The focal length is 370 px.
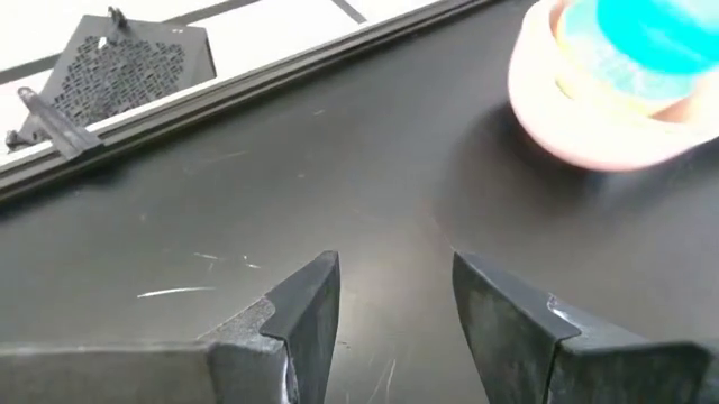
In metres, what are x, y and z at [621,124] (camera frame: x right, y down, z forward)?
(0.199, -0.062, 0.277)

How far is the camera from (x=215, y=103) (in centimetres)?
32.5

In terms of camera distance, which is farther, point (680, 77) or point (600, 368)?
point (680, 77)

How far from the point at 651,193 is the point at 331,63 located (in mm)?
359

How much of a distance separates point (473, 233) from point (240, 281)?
192mm

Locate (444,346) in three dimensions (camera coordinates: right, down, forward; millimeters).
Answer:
(58, 101, 260)

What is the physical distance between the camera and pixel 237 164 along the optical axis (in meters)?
0.31

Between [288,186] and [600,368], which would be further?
[288,186]

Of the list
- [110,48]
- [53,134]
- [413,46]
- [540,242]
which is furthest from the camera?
[110,48]

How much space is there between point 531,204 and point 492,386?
292 millimetres

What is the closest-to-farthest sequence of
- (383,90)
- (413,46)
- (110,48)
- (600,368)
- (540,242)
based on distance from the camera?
(600,368) < (540,242) < (383,90) < (413,46) < (110,48)

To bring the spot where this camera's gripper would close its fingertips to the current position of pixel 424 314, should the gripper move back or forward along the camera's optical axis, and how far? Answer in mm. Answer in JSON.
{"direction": "forward", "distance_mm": 159}

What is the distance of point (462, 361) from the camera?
256 millimetres

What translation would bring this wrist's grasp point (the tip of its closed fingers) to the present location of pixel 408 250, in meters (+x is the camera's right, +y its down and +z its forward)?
(0.027, 0.018, 0.185)

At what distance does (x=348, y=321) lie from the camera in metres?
0.26

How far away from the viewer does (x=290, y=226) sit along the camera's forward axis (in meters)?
0.29

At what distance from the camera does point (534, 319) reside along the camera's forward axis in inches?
2.51

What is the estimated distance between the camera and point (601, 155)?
0.30 meters

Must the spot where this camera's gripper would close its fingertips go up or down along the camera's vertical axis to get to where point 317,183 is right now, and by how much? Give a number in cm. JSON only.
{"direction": "up", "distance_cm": 3.8}

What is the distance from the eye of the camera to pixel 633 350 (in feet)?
0.14

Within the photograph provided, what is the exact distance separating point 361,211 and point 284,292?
0.23 meters

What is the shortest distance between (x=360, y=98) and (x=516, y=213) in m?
0.19

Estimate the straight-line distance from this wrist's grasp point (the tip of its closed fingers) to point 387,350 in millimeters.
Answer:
164

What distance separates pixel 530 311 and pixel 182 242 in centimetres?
25.9

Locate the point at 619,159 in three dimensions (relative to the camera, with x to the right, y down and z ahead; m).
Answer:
(0.217, -0.038, 0.304)

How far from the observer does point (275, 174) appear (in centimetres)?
31.1

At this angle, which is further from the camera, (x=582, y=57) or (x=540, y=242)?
(x=540, y=242)
